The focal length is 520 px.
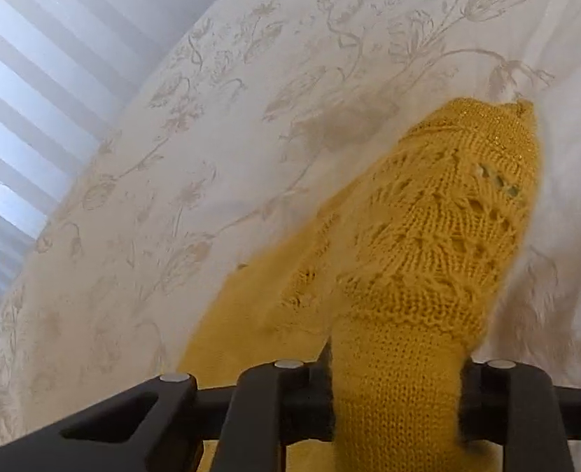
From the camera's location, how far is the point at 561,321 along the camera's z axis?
0.164m

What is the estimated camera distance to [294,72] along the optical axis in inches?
16.33

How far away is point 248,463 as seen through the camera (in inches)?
2.55

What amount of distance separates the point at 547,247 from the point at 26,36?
1.346 m

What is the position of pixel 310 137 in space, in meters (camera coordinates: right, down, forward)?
(0.012, -0.063, 0.331)

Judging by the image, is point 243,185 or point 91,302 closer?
point 243,185

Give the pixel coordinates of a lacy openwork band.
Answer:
(444, 225)

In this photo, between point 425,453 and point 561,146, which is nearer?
point 425,453

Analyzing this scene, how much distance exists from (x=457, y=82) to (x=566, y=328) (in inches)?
5.79

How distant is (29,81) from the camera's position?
3.902 feet

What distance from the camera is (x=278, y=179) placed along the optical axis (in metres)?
0.336

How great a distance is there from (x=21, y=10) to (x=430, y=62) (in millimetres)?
1245

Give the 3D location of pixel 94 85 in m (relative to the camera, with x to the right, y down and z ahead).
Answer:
(-0.522, -0.379, 1.260)

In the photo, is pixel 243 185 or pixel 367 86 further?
pixel 243 185

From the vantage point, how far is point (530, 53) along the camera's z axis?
227 mm

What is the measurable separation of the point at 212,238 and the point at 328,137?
10.9cm

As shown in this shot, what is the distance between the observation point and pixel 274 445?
2.74 inches

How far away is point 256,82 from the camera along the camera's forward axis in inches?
18.31
